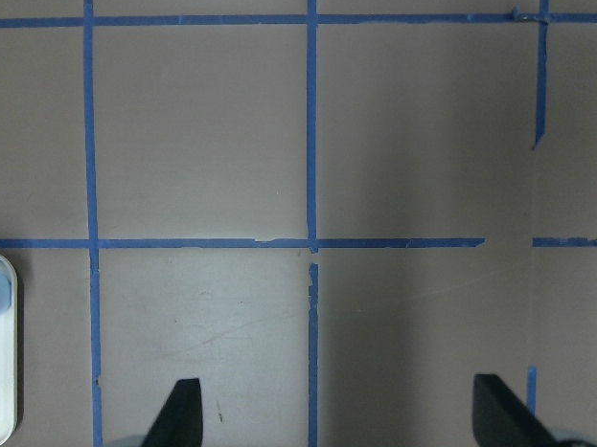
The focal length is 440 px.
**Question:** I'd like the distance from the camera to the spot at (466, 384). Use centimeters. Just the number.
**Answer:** 48.5

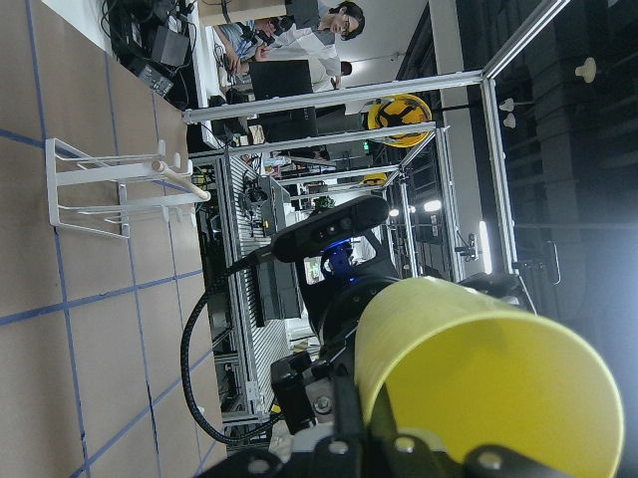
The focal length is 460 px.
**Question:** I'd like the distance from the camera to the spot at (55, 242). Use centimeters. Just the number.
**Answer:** 67.8

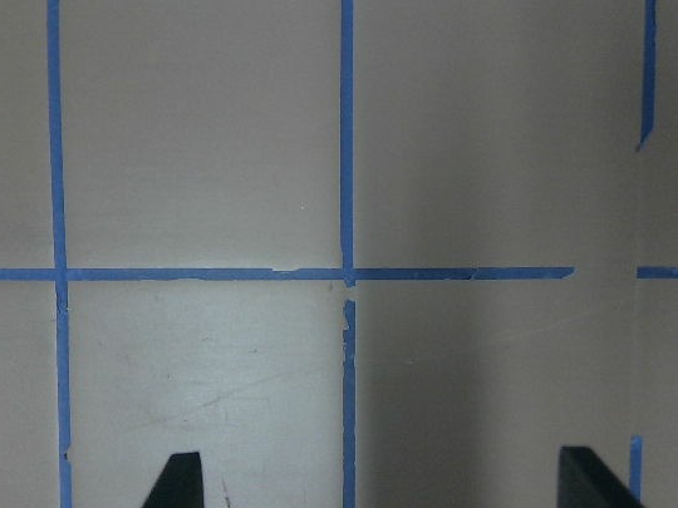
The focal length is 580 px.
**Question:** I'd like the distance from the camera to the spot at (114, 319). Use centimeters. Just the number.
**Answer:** 48.4

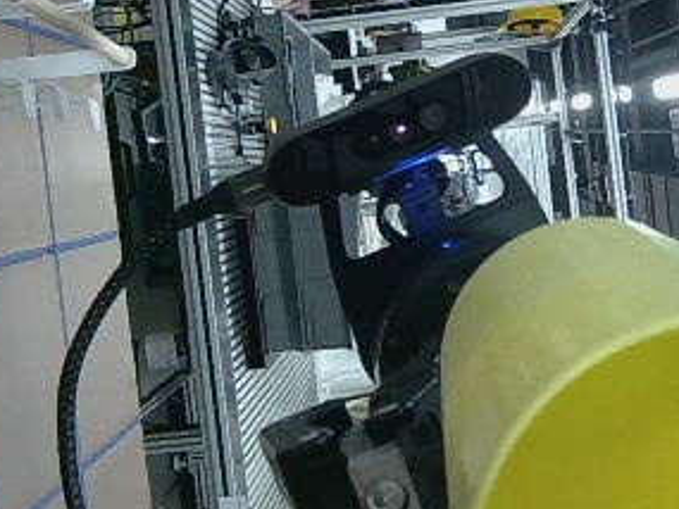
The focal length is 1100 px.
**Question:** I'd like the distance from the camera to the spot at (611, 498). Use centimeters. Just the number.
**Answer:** 22.1

